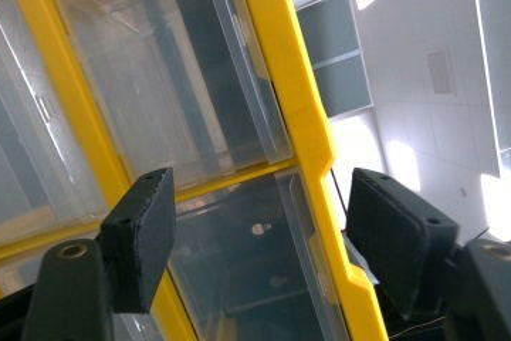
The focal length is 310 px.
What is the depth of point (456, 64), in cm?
187.2
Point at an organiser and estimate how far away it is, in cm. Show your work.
Pixel: (169, 51)
Endpoints: (99, 103), (258, 51)
Apparent size = sqrt((258 - 99)**2 + (103 - 51)**2) = 167 px
Physical size ~ 7.9 cm
Distance from the camera = focal length * physical size / apparent size = 310 * 7.9 / 167 = 14.7 cm
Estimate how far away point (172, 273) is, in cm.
16.8
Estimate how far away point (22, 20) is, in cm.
13.7
